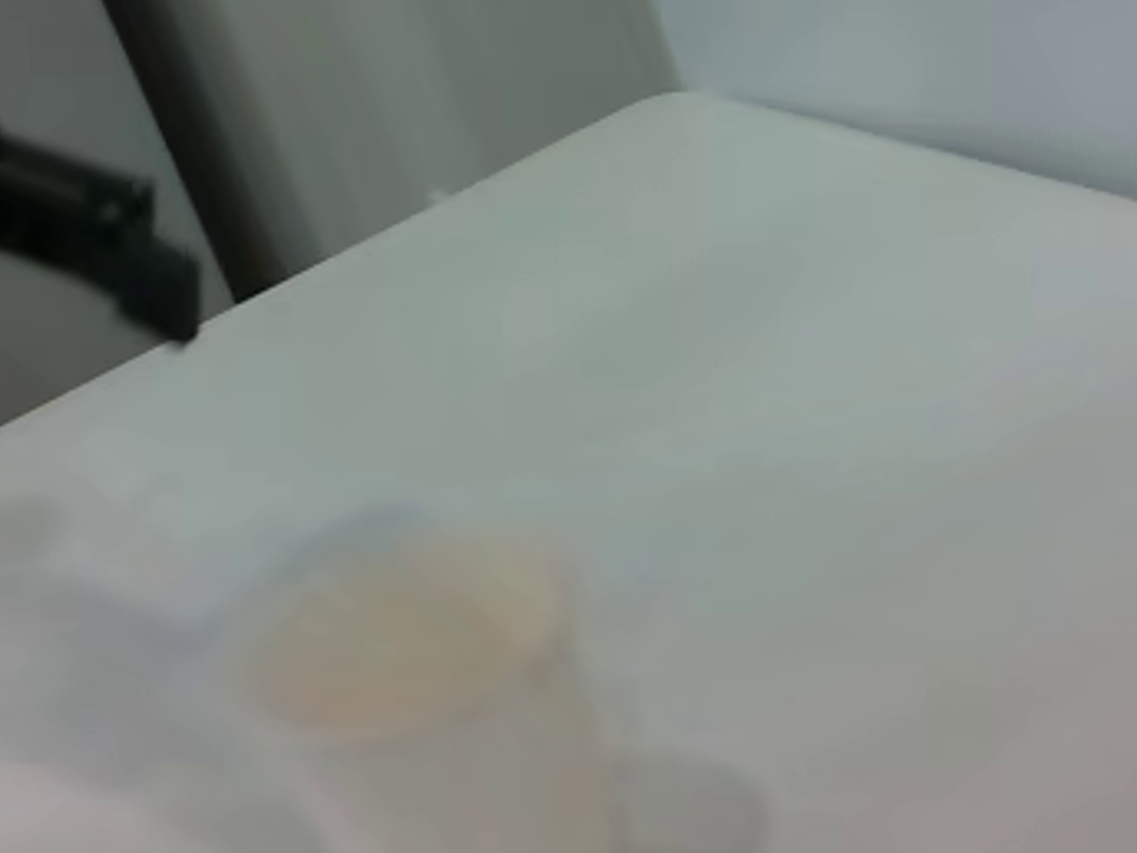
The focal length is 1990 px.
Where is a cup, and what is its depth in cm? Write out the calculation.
Location: (441, 768)
Opposite edges: (298, 806), (595, 715)
Apparent span = sqrt((595 - 298)^2 + (806 - 715)^2) = 311 px
Real span ≈ 6.5 cm
Depth = focal length * real span / apparent span = 1990 * 6.5 / 311 = 41.6 cm
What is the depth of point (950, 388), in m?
0.610
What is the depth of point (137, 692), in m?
0.598
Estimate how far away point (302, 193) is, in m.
1.737
